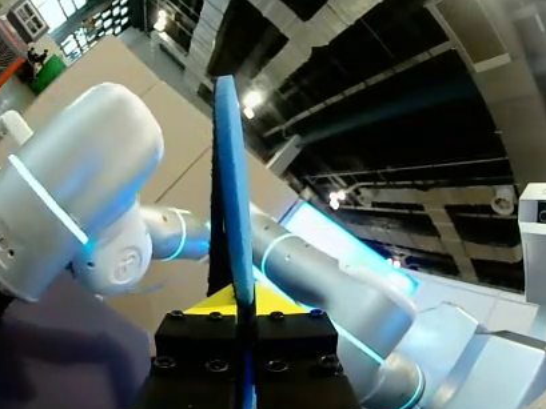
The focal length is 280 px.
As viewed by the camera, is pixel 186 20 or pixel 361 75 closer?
pixel 361 75

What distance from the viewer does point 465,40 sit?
3.404 meters

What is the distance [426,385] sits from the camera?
0.391 meters

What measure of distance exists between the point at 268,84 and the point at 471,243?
277.76 inches

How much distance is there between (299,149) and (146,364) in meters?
7.461

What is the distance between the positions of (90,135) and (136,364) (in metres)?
0.775

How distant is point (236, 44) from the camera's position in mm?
6448

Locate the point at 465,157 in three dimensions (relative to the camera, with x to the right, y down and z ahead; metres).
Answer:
(4.140, -0.870, 4.971)

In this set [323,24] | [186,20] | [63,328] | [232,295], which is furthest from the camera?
[186,20]

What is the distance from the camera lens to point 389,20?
13.234ft

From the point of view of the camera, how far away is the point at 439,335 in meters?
0.457

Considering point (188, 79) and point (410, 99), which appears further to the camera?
point (188, 79)

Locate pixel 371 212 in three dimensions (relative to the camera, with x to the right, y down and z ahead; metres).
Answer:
(3.042, 0.289, 8.344)

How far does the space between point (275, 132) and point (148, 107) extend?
645.3 centimetres

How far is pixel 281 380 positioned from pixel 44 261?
180mm

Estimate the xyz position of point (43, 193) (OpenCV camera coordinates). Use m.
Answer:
(-0.152, -0.003, 0.142)

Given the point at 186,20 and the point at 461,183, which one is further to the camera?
the point at 186,20

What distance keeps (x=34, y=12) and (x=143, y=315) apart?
342.3 cm

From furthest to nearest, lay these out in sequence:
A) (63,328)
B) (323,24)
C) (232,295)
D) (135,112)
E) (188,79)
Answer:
(188,79) → (323,24) → (63,328) → (135,112) → (232,295)

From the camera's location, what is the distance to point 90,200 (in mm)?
171

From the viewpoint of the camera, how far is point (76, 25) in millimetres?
5258

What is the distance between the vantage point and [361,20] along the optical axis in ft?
14.277

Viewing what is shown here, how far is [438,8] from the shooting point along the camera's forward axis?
3306mm
